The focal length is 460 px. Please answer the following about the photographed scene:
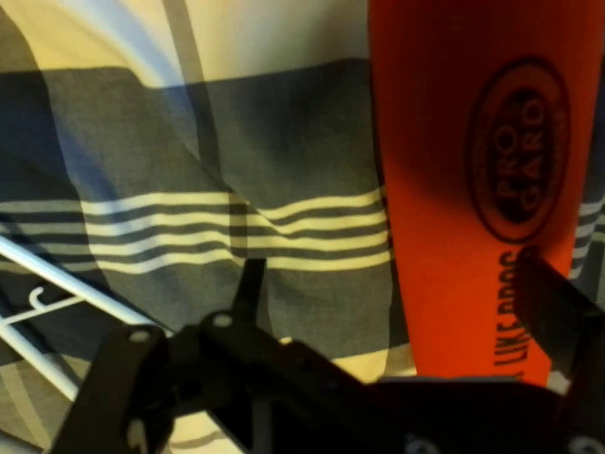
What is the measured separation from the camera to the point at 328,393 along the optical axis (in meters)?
0.08

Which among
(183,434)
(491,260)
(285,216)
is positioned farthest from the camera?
(183,434)

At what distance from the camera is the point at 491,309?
0.21 metres

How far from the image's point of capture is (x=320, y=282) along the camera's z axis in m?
0.24

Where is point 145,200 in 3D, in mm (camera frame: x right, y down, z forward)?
(-75, -13, 221)

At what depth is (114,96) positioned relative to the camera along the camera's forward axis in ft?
0.65

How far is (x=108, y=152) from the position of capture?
0.686ft

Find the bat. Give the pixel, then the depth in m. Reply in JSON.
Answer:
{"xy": [451, 208], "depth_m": 0.185}

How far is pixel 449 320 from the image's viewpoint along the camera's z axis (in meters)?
0.22

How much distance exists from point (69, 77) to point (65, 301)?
0.376 ft

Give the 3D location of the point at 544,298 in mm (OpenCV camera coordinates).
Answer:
(74, 22, 142)

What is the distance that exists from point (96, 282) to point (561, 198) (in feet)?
0.72

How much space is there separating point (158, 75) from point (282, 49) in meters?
0.05

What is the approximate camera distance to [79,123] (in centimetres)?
20.3

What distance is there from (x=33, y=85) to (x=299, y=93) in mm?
111

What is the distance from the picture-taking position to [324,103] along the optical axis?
0.647 feet

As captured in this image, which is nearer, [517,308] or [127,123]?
[517,308]

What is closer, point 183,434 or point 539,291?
point 539,291
